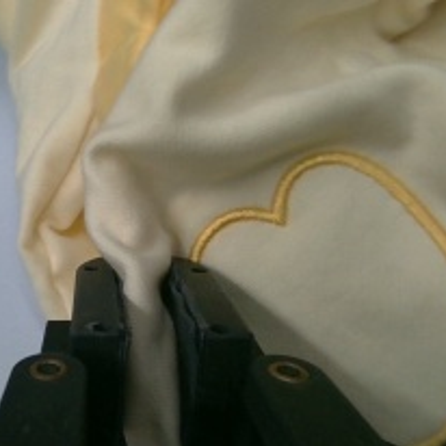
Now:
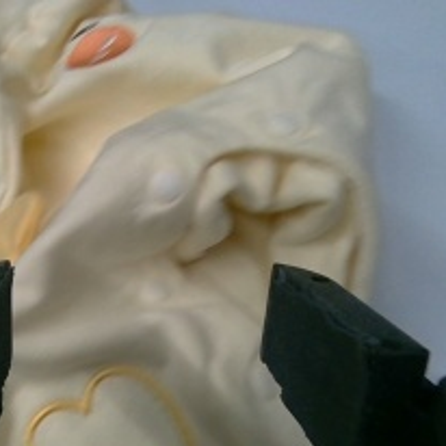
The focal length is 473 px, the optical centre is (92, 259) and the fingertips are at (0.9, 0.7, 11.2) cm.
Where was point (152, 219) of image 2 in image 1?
out of view
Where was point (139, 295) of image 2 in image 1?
[339, 68]
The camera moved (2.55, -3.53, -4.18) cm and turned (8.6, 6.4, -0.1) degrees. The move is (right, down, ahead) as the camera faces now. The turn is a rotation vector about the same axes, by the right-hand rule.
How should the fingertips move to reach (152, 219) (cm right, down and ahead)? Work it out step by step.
Match in image 1: out of view, so can't triangulate
Depth: about 14.0 cm
Right of the camera = (x - centre x) * depth / focal length = (152 - 92) * 14.0 / 473 = 1.8 cm
Down from the camera = (y - centre y) * depth / focal length = (219 - 259) * 14.0 / 473 = -1.2 cm
From the fingertips = (right, down, depth) - fingertips = (1.8, -1.2, 14.0) - (0.9, 0.7, 11.2) = (0.9, -1.9, 2.8) cm
Would closing now pinch that exact spot? no
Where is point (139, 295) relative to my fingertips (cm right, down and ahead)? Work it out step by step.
Match in image 1: (339, 68)
Lens distortion: small
With the camera's turn undone = (339, 68) rotated by (-8.6, -6.4, 0.1) degrees = (266, 154)
Shift in y = 154 - 295 = -141 px
Pixels from centre = 154 - 259 = -105 px
Depth = (focal length * move down - pixels from centre * move ahead) / shift = (473 * (-3.53) - (-105) * (-4.18)) / (-141) = (-1669.69 - 438.9) / (-141) = -2108.59 / (-141) = 15.0 cm
Right of the camera = (x - centre x) * depth / focal length = (139 - 92) * 15.0 / 473 = 1.5 cm
Down from the camera = (y - centre y) * depth / focal length = (295 - 259) * 15.0 / 473 = 1.1 cm
From the fingertips = (right, down, depth) - fingertips = (1.5, 1.1, 15.0) - (0.9, 0.7, 11.2) = (0.6, 0.4, 3.8) cm
Would closing now pinch that exact spot? no
